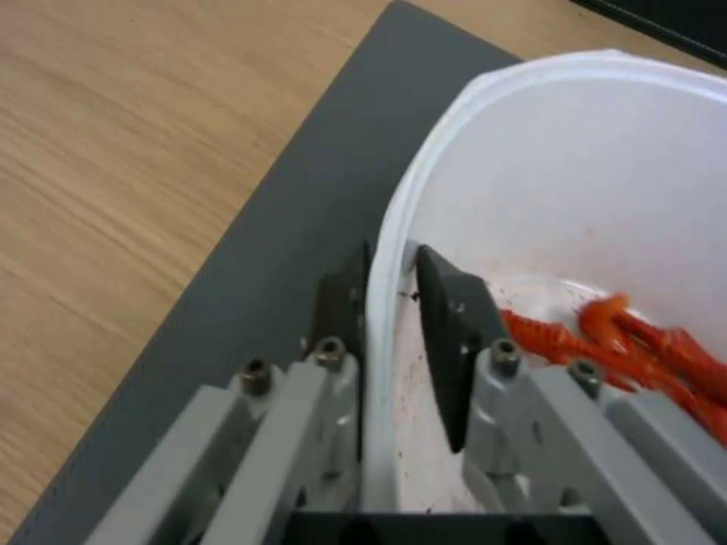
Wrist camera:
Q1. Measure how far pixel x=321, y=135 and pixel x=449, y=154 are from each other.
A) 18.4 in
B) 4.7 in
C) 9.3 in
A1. B) 4.7 in

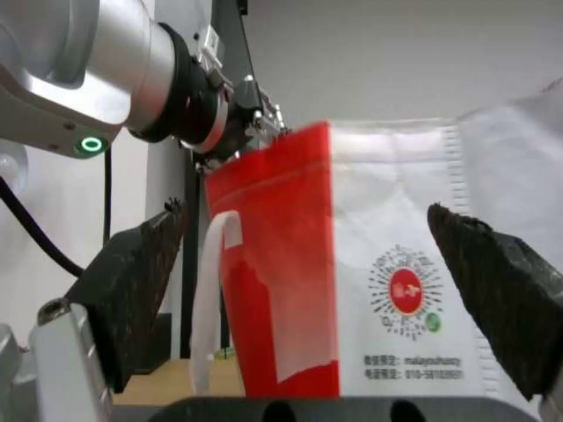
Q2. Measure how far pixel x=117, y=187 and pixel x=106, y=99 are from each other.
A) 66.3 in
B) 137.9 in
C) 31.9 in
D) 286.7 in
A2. C) 31.9 in

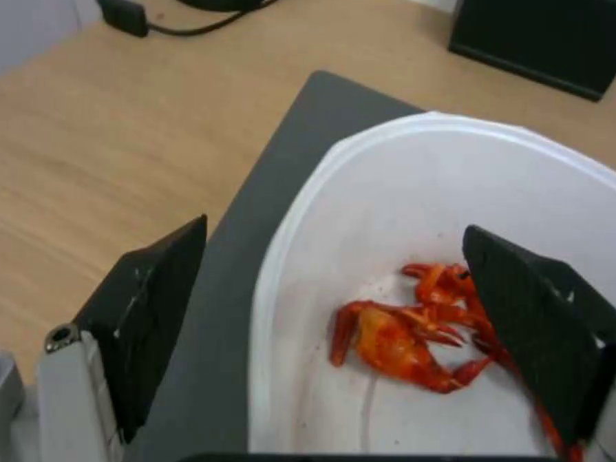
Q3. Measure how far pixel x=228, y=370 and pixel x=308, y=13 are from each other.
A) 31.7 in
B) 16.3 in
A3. B) 16.3 in

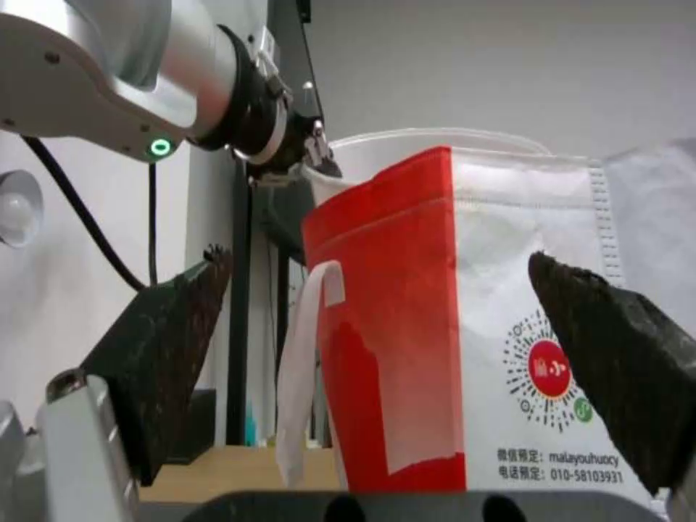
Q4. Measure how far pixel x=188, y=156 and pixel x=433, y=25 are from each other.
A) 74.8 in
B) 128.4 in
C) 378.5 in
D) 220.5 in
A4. A) 74.8 in

